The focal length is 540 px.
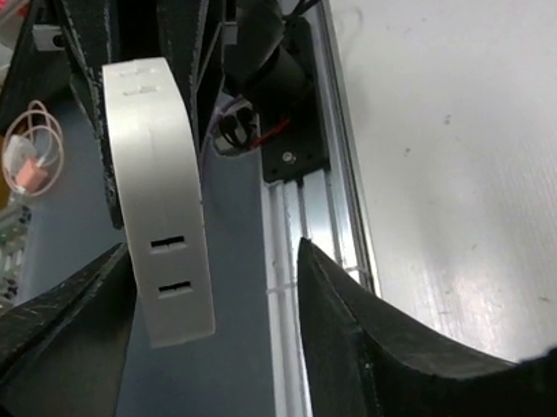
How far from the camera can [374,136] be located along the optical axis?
49.0cm

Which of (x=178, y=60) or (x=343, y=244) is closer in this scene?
(x=178, y=60)

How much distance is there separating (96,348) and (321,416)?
1.81 inches

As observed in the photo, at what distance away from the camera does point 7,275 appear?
72.5 centimetres

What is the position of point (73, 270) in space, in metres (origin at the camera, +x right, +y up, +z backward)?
(-0.263, -0.080, -0.669)

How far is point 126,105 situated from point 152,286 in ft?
0.134

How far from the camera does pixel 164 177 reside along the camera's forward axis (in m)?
0.106

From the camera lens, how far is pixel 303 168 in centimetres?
51.1

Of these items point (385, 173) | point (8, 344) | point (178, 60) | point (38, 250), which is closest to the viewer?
point (8, 344)

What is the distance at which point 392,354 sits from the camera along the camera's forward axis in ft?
0.243

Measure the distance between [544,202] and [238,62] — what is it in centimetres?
26.0

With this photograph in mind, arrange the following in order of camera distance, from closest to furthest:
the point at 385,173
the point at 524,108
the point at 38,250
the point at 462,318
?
the point at 462,318
the point at 524,108
the point at 385,173
the point at 38,250

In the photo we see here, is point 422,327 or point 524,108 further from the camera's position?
point 524,108

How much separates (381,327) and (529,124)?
14.87 inches

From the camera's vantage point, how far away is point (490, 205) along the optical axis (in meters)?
0.407

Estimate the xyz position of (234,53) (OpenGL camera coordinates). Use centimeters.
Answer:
(-3.8, 13.3, -45.3)

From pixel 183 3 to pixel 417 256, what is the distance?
31.7cm

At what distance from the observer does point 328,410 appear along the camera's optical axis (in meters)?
0.098

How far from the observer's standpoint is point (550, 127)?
40.5cm

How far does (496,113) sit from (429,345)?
0.394 m

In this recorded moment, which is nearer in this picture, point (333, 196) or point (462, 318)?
point (462, 318)

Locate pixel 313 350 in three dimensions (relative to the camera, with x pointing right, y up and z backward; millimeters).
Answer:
(7, -30, -116)

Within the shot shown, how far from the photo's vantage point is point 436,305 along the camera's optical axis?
1.313 feet
